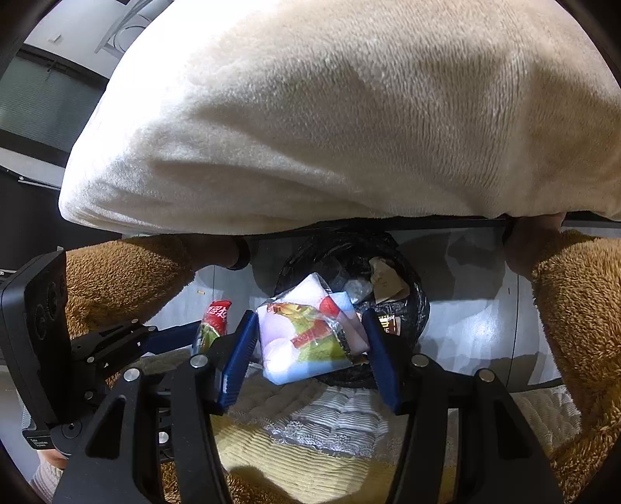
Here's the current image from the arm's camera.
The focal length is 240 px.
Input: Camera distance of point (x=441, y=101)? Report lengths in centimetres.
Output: Approximately 6.2 cm.
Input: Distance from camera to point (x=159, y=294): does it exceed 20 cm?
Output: Yes.
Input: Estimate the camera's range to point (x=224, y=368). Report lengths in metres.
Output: Approximately 0.076 m.
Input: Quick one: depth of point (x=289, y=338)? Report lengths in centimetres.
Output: Approximately 10.0 cm.
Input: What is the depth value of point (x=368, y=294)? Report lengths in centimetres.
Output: Approximately 44.5 cm.
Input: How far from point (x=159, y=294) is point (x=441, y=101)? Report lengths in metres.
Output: Approximately 0.398 m.
